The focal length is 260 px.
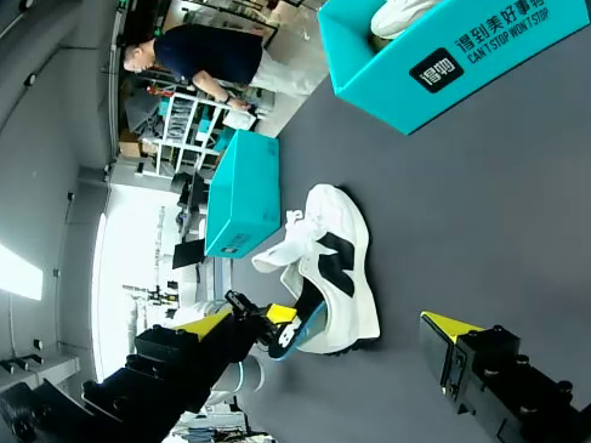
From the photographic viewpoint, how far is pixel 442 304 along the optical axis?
0.870 ft

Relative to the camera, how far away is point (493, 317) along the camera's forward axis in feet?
0.67

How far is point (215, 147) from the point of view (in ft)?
13.13

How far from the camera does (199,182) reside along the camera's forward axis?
377.9 cm

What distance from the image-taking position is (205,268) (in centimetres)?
168.5

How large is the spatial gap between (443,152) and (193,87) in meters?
3.40

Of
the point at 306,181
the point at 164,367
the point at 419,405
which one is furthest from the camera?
the point at 306,181

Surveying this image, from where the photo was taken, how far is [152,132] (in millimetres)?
3411

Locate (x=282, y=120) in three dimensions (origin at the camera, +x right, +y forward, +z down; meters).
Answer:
(-0.182, 2.897, -1.204)

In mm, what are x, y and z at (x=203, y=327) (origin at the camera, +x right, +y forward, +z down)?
(-37, 90, 41)

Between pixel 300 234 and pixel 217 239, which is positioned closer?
pixel 300 234

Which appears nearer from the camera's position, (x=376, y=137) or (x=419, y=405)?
(x=419, y=405)

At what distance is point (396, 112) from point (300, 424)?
27.45 inches

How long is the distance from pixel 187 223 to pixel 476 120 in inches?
164.43

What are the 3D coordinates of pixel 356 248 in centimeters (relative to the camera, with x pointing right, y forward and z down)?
(9.4, 38.6, 4.2)

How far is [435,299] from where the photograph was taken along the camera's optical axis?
0.28 meters

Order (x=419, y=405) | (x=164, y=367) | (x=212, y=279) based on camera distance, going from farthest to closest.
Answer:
(x=212, y=279), (x=419, y=405), (x=164, y=367)

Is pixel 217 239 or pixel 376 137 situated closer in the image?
pixel 376 137

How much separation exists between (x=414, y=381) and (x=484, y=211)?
0.24 metres

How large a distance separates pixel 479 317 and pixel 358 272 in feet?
0.64

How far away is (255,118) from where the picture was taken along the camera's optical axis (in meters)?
3.50

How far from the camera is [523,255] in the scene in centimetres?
18.4

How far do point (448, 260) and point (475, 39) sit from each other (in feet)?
0.88
